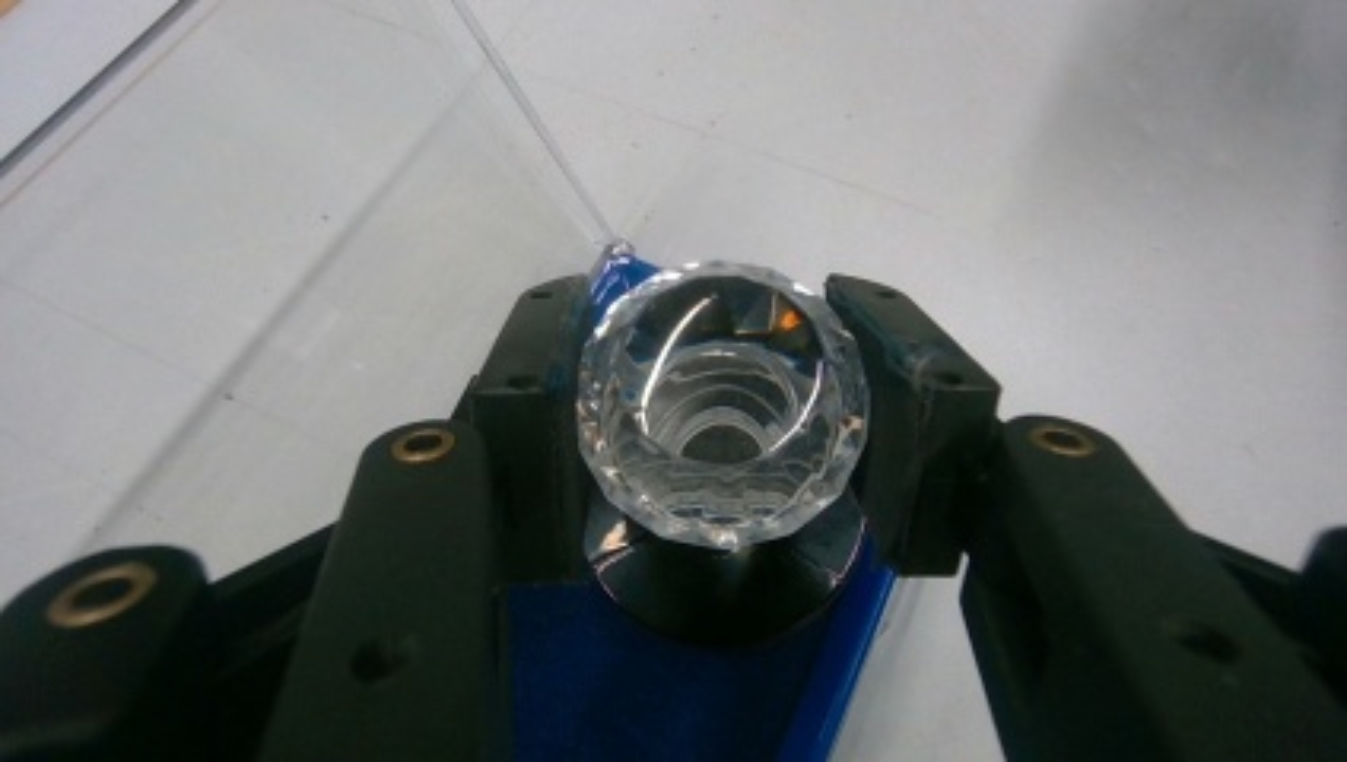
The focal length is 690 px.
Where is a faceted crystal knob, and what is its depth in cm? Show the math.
Pixel: (722, 401)
Opposite edges: (722, 265), (722, 547)
Size in pixels = 547 - 265 = 282 px
Actual size ≈ 4.0 cm
Depth = focal length × actual size / size in pixels = 690 × 4.0 / 282 = 9.8 cm
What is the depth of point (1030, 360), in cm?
16.2
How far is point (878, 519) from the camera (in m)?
0.094
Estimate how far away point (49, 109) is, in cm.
20.2
